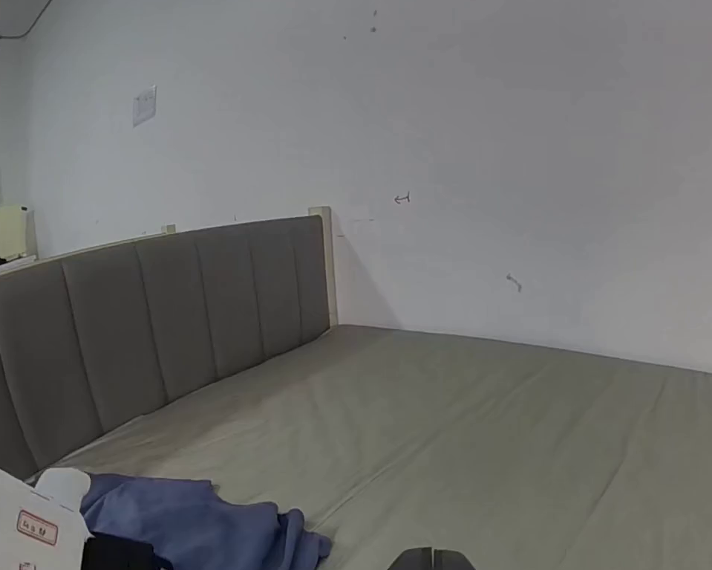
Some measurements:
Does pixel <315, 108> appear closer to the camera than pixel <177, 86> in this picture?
Yes

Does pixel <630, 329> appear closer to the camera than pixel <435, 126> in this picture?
Yes

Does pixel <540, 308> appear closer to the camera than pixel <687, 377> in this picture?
No

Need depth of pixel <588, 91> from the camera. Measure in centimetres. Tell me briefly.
Measured from the camera, pixel <588, 91> is 88.5 centimetres away.

